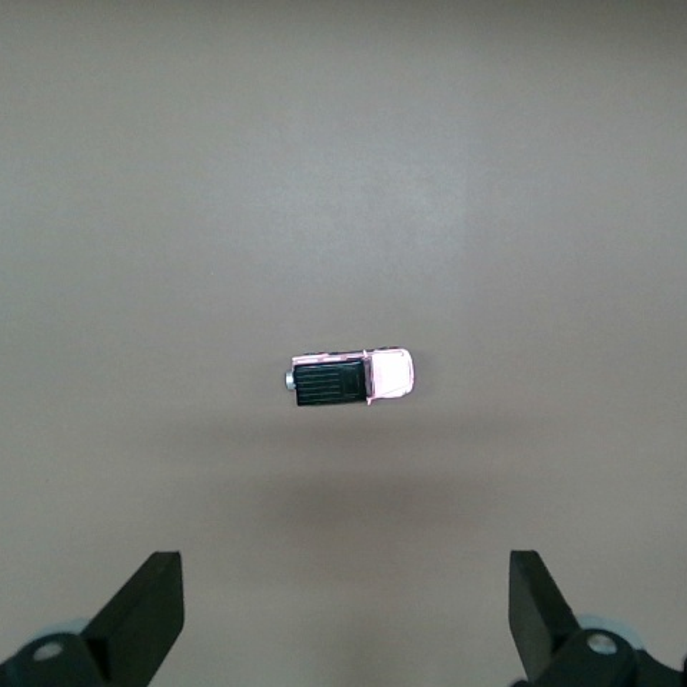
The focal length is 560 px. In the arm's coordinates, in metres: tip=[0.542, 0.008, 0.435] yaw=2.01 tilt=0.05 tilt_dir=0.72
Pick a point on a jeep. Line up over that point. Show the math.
Jeep: pixel (351, 378)
Spot straight below the gripper: (367, 357)
Error right in the image ≈ -0.017 m
Error up in the image ≈ -0.019 m
Image right, in the arm's axes = (cos(yaw), sin(yaw)) = (cos(2.01), sin(2.01)) = (-0.425, 0.905)
Image up, in the arm's axes = (-sin(yaw), cos(yaw)) = (-0.905, -0.425)
Move = error right * image right + error up * image up = -0.017 * (-0.425, 0.905) + (-0.019) * (-0.905, -0.425) = (0.024, -0.007) m
Goal = tip + move = (0.542, 0.008) + (0.024, -0.007) = (0.566, 0.001) m
Length of the move = sqrt(0.024^2 + (-0.007)^2) = 0.025 m
Already lined up (within 0.02 m)? 0.025 >= 0.02, so no
